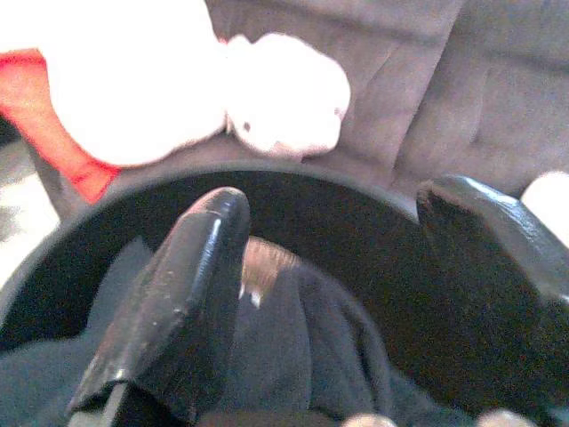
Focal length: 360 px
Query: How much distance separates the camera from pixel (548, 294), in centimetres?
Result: The camera is 5.8 cm from pixel (548, 294).
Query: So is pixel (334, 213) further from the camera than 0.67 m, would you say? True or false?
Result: false
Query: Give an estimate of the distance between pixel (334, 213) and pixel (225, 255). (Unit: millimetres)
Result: 227 mm
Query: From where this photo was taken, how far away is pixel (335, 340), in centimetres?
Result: Around 17.1 cm.
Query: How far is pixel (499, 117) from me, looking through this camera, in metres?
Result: Close to 0.752 m.
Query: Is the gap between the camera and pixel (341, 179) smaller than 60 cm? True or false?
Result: true
